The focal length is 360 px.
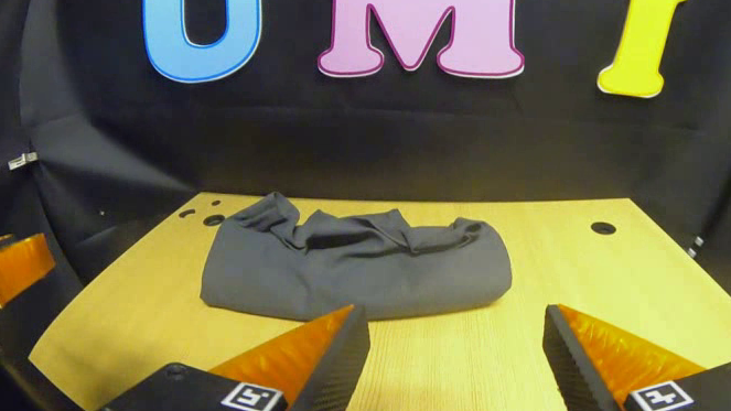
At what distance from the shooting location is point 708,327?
29.9 cm

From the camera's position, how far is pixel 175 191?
0.871m

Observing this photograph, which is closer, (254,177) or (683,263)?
(683,263)

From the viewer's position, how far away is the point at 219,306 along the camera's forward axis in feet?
1.666

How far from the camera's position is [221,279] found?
0.528 meters

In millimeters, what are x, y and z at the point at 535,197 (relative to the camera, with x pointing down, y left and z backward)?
(-13, -372, -715)

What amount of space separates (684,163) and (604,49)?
1.327ft

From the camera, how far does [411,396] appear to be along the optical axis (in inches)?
13.63

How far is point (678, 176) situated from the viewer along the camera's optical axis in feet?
1.942

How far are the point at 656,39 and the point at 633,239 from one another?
18.16 inches

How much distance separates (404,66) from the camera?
1.823ft

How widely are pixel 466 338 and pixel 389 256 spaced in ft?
0.689

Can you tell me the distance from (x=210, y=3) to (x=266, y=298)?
23.00 inches

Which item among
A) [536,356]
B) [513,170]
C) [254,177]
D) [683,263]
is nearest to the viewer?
[536,356]

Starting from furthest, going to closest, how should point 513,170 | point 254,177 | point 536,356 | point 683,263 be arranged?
point 254,177 → point 513,170 → point 683,263 → point 536,356

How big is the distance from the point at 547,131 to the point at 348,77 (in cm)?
39.7

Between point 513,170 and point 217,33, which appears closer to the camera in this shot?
point 217,33

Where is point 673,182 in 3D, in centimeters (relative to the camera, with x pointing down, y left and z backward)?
(-3.9, -72.3, -60.7)

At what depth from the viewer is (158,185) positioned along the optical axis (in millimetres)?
853

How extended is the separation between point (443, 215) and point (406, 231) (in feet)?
0.400

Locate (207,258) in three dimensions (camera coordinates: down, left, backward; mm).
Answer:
(110, 282, -575)

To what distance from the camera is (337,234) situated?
0.618m

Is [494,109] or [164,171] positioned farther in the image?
[164,171]
